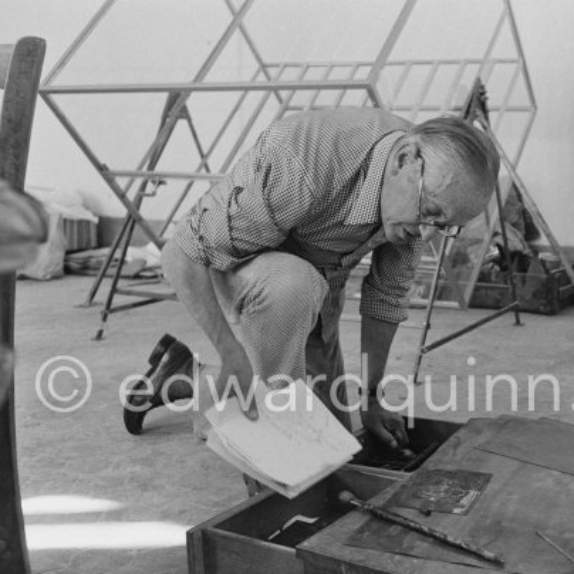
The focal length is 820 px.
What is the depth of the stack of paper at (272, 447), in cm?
153.8
